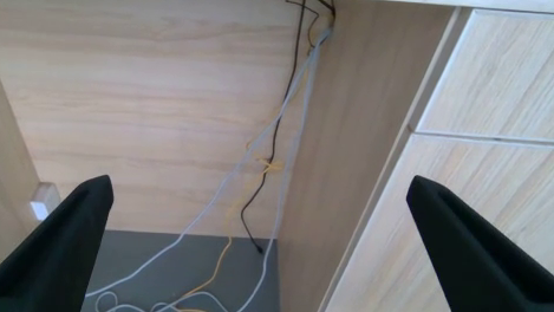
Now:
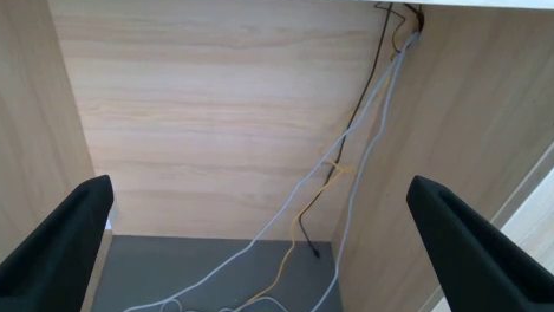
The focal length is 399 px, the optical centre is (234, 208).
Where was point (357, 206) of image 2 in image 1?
[291, 202]
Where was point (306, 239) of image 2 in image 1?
[248, 235]
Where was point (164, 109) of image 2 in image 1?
[94, 100]
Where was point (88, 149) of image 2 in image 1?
[22, 139]
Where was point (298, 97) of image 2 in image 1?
[225, 91]
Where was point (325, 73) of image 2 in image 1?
[248, 68]
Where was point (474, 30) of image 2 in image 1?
[362, 24]
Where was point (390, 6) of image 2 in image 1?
[303, 1]
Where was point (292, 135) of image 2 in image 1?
[224, 129]
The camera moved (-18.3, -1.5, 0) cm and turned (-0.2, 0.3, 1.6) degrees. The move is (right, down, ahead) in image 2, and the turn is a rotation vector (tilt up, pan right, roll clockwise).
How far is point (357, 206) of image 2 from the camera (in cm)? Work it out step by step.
In image 1: (291, 202)
Lens distortion: small
With the camera's turn undone = (291, 202) rotated by (0.2, -0.3, -1.6) degrees = (289, 199)
Disparity in x = 289 − 357 = -68 px
Pixels from centre = 289 − 234 = 55 px
Depth = (focal length × move right − pixels from centre × move ahead) / disparity = (399 × (-18.3) − 55 × 0) / (-68) = (-7301.7 − 0) / (-68) = -7301.7 / (-68) = 107.4 cm
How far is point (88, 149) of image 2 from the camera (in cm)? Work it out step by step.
In image 1: (22, 139)
Lens distortion: small
With the camera's turn undone = (22, 139) rotated by (0.2, -0.3, -1.6) degrees = (17, 143)
Disparity in x = 17 − 88 = -71 px
Pixels from centre = 17 − 234 = -217 px
Depth = (focal length × move right − pixels from centre × move ahead) / disparity = (399 × (-18.3) − (-217) × 0) / (-71) = (-7301.7 − 0) / (-71) = -7301.7 / (-71) = 102.8 cm
